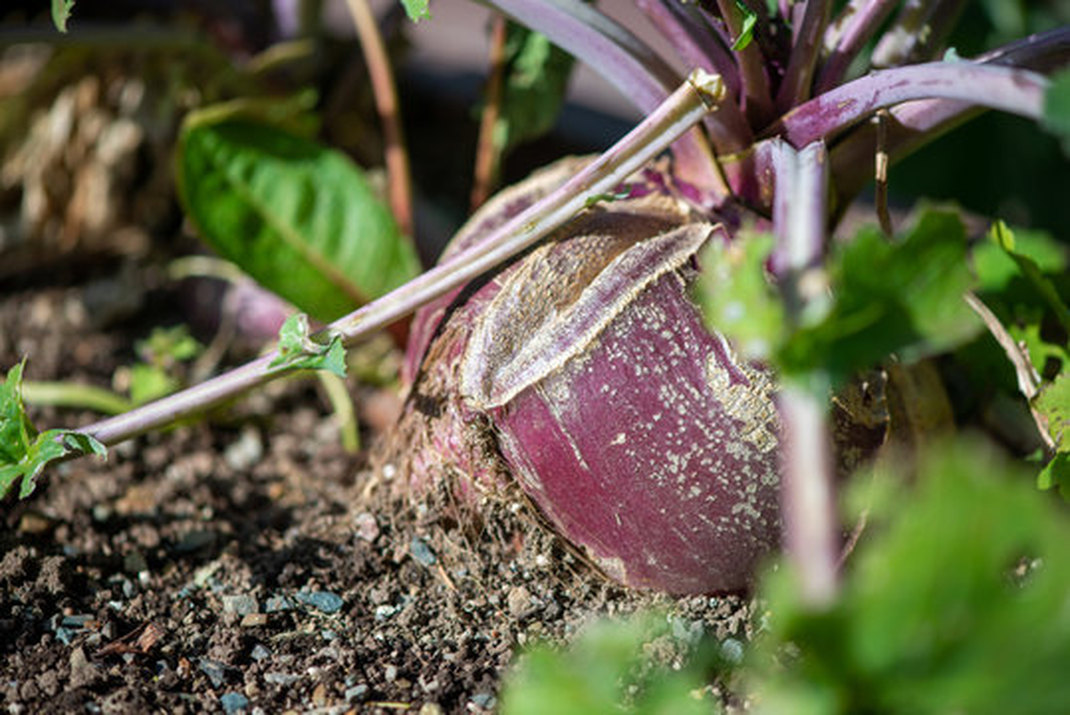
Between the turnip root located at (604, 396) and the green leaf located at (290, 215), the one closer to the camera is the turnip root.
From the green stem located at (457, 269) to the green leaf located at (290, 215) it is 4.6 inches.
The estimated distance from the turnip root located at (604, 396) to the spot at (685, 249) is 1.8 inches.
